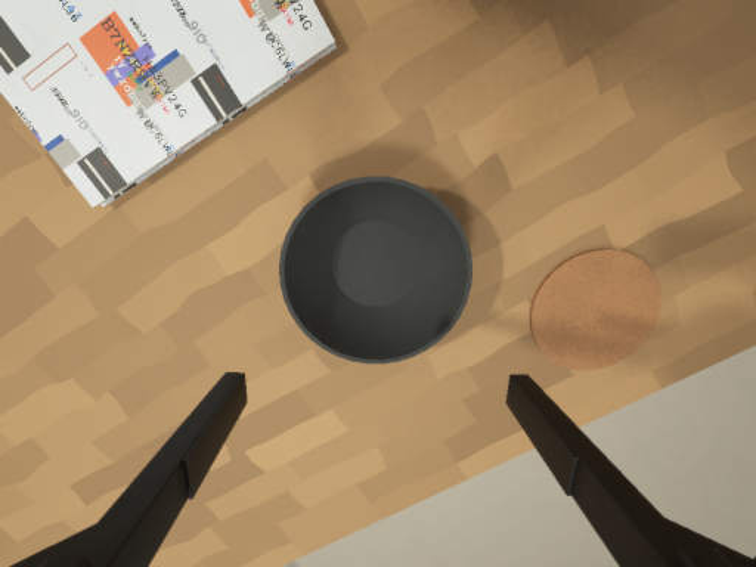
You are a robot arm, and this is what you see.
[request] With depth held fixed, what translation aligns the gripper with the book at (145,76)?
[reply] Left 0.135 metres; up 0.131 metres
[request] how should u move the fingers to reach point (674,8) (side, height, depth)
[reply] Right 0.181 metres; up 0.170 metres; forward 0.129 metres
[request] How far must the end effector travel sideways and vertically to aim directly at point (606,6)?
[reply] Right 0.140 metres; up 0.171 metres
